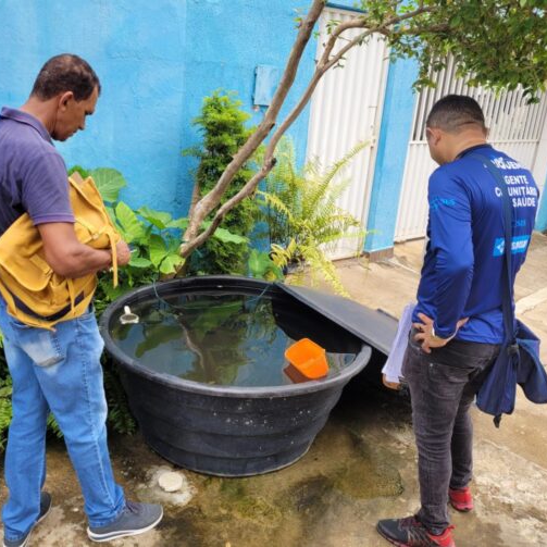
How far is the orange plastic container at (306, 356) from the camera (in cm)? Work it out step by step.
Opposite edges: (285, 359), (327, 359)
Real size ~ 23.2 cm
Apparent size = 327 - 285 = 42 px
Focal length ~ 560 px
Distance = focal length * real size / apparent size = 560 * 23.2 / 42 = 309.3 cm
